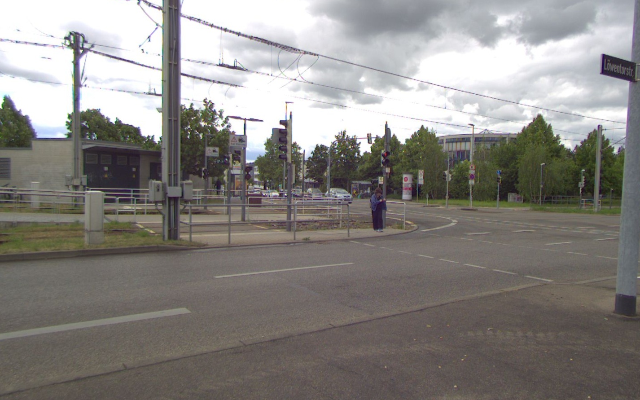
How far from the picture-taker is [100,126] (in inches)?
1931

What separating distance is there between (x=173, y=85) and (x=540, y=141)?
65120mm

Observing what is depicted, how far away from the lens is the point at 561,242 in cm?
1312

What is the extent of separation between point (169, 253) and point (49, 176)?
22508 mm

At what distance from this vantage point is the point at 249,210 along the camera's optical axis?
22.5 metres

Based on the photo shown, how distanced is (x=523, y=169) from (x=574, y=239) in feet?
152

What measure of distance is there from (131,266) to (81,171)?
869 inches

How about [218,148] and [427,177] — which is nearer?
[218,148]

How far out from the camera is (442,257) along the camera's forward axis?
380 inches

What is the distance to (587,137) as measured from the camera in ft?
223

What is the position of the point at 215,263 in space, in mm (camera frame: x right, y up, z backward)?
(-1977, -1143, -8316)

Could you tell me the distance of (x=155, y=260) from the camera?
847cm

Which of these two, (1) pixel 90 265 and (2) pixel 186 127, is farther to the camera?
(2) pixel 186 127

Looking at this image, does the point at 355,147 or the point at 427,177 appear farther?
the point at 355,147

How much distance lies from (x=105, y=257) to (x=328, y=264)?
4.35 m

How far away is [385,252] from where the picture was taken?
10.0 m

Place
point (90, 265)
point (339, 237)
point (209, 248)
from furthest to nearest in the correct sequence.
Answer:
point (339, 237)
point (209, 248)
point (90, 265)

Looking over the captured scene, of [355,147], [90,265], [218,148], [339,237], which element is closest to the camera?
[90,265]

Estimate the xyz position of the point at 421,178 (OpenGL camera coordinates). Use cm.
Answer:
(1440, 286, -6288)

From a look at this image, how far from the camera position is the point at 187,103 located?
31.6 metres

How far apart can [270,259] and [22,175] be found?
25.8 meters

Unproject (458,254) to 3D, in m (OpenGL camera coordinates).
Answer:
(3.11, -1.18, -9.99)

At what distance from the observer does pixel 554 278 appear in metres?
7.66
